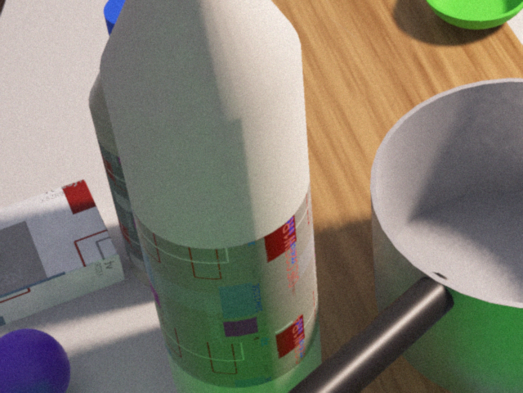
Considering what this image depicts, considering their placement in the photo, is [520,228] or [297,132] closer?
[297,132]

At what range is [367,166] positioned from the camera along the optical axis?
2.490ft

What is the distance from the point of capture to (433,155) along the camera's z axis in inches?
27.22

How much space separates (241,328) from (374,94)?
0.295m

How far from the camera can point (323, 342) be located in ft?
2.180

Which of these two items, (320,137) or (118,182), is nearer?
(118,182)

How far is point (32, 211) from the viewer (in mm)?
720

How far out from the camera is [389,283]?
2.039 feet

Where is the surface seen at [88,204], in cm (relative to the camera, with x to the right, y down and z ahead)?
(-11.1, 0.5, 72.0)

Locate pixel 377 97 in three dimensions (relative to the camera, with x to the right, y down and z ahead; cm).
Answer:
(8.3, -7.0, 80.4)

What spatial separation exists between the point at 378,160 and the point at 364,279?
0.096 meters

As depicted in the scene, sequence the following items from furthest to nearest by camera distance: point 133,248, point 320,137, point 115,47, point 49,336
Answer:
point 320,137 > point 133,248 > point 49,336 > point 115,47

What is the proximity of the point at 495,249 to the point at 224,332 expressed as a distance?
21.4 centimetres

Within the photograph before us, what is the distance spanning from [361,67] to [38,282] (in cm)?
29.4

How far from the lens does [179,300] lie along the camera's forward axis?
0.555m

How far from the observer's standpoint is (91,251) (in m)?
0.693

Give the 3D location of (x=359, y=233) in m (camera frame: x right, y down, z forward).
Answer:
(0.062, 0.024, 0.719)

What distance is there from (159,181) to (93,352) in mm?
215

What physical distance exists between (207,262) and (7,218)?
0.780 feet

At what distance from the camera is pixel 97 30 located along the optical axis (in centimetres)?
88.2

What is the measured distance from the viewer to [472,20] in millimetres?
818

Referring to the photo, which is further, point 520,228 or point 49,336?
point 520,228

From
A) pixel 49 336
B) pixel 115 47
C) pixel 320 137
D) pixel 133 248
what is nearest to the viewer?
pixel 115 47
